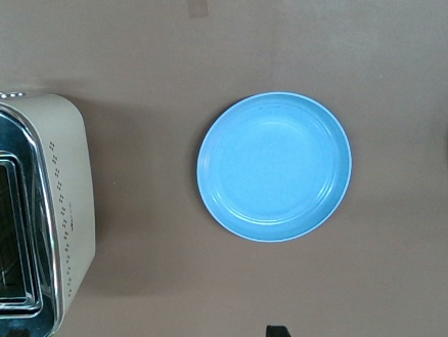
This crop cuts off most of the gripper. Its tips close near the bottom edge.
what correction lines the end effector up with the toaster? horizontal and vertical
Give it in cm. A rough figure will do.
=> left by 10 cm, up by 2 cm
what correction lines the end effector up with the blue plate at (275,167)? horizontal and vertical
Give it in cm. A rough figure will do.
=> right by 14 cm, up by 5 cm
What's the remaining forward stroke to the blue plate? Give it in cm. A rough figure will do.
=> 37 cm
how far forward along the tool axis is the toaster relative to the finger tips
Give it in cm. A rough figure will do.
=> 25 cm
